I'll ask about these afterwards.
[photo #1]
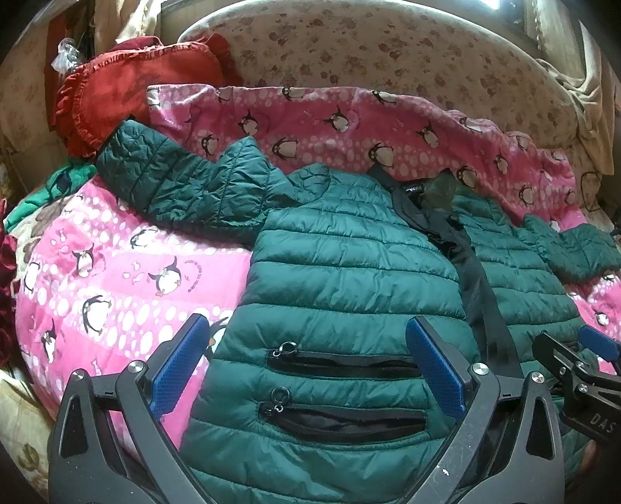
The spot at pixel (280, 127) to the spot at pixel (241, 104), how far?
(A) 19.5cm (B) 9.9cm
(B)
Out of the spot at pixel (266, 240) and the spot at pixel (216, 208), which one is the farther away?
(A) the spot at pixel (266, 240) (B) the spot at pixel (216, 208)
(B)
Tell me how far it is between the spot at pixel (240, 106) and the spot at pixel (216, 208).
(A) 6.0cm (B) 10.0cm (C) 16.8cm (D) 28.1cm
(D)
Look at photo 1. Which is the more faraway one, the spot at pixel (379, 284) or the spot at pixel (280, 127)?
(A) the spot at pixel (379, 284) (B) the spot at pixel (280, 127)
(B)
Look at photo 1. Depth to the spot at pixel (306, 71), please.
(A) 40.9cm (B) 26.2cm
(A)
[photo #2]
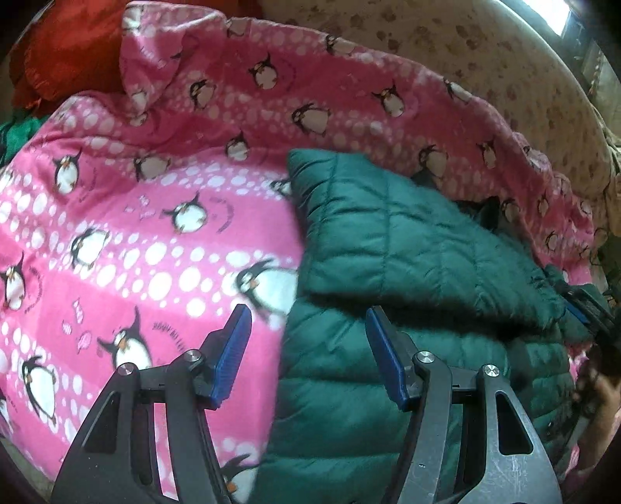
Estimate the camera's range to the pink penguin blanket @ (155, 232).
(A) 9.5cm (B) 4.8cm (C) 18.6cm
(C)
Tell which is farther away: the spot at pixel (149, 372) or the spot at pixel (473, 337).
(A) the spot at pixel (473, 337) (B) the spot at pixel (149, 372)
(A)
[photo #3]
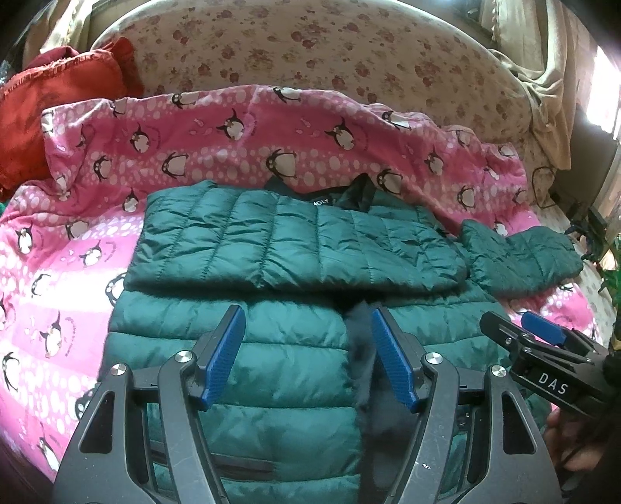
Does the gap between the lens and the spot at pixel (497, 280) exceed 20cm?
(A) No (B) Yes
(B)
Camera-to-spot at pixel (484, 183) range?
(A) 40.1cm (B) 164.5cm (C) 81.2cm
(A)
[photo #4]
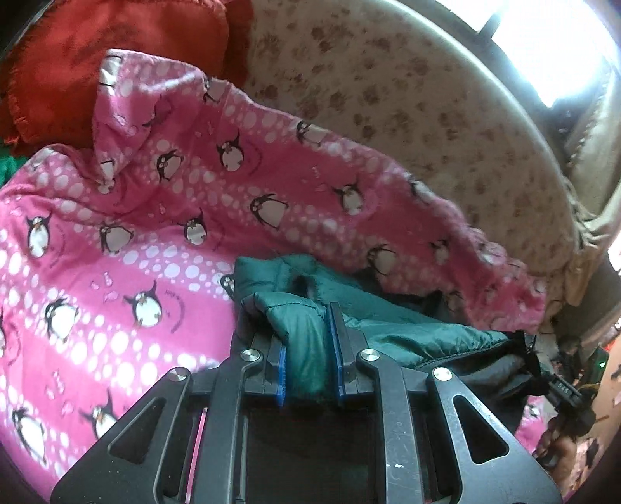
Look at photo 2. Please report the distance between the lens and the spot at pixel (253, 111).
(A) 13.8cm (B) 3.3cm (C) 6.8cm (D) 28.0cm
(D)
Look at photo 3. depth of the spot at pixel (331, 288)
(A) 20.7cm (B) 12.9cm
(A)
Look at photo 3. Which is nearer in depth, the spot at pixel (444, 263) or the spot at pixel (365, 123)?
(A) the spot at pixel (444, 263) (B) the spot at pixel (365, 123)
(A)
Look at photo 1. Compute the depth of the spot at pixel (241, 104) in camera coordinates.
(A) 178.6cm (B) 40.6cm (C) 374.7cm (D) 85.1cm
(B)
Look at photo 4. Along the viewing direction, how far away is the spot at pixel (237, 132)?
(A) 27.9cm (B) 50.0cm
(A)
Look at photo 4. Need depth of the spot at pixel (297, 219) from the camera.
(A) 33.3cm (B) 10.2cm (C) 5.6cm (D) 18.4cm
(A)
